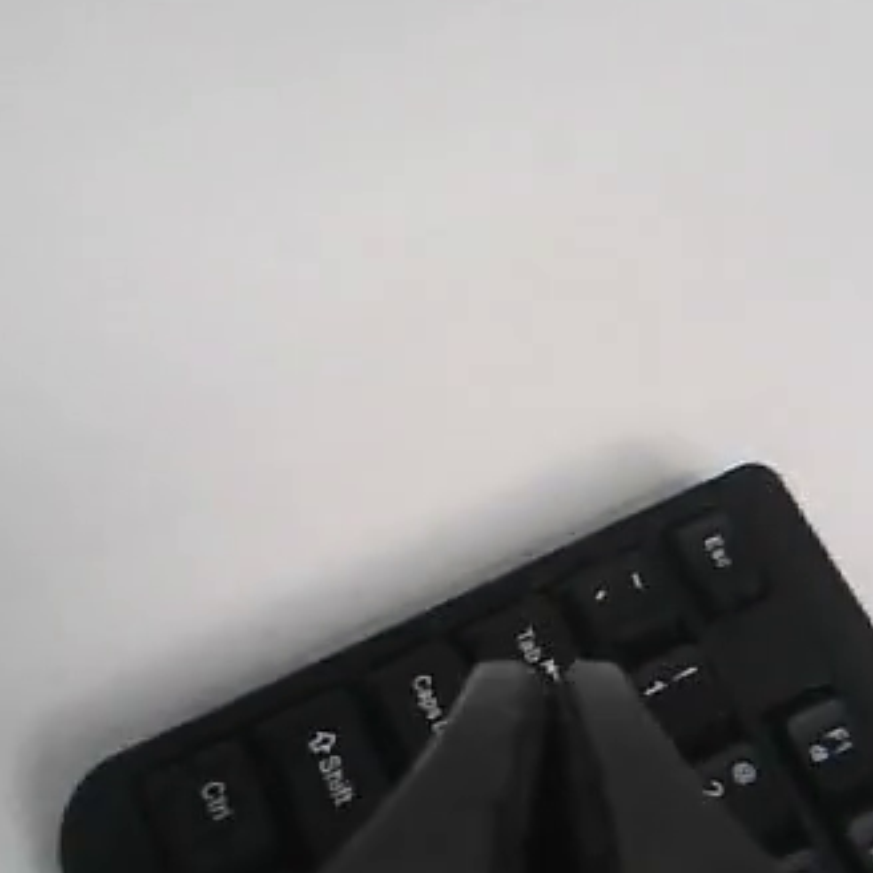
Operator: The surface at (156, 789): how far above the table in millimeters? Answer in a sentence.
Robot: It's 16 mm up.
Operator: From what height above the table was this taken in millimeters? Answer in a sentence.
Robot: The camera is at 232 mm.
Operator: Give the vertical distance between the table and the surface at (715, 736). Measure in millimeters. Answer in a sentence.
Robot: It's 21 mm up.
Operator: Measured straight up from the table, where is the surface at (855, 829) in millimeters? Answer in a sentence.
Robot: Its height is 22 mm.
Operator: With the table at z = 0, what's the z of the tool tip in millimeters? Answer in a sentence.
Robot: I'd estimate 110 mm.
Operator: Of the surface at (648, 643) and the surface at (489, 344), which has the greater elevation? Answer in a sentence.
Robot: It's the surface at (648, 643).
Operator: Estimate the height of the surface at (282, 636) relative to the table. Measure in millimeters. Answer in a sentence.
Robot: Its height is 0 mm.
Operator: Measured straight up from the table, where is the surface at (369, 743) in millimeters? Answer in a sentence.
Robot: Its height is 19 mm.
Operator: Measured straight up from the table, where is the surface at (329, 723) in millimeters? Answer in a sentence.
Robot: It's 19 mm up.
